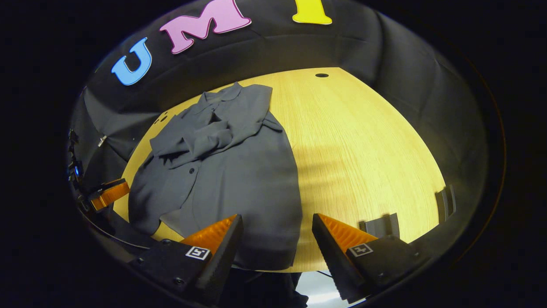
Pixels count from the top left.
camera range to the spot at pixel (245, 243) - 14.8 centimeters
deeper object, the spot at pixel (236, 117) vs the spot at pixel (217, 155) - the spot at pixel (236, 117)
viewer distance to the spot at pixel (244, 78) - 57.9 centimeters
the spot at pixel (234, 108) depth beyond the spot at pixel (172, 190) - 16.0 centimeters
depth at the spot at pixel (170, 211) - 19.8 centimeters
